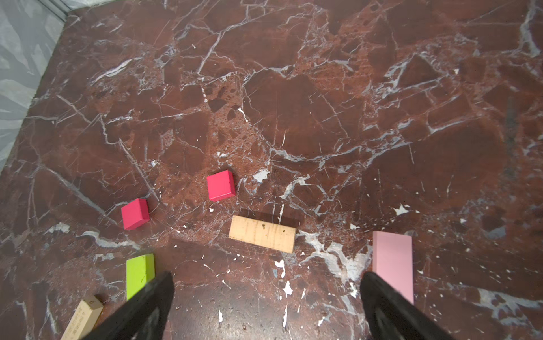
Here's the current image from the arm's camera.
nearer of the spot at pixel (299, 225) and the pale pink bar at (392, 262) ... The pale pink bar at (392, 262)
the pale pink bar at (392, 262) → the spot at pixel (342, 24) length ... 0.291 m
the spot at pixel (342, 24) vs the spot at pixel (89, 171) nearer camera ... The spot at pixel (342, 24)
estimated depth of the spot at pixel (80, 269) ... 0.281 m
depth to the spot at pixel (290, 36) ... 0.289 m
3D distance between the spot at pixel (290, 36) and the spot at pixel (80, 269) ... 0.451 m
camera depth of the spot at pixel (383, 242) ... 0.183 m
the spot at pixel (66, 99) depth (from camera) ... 0.393 m
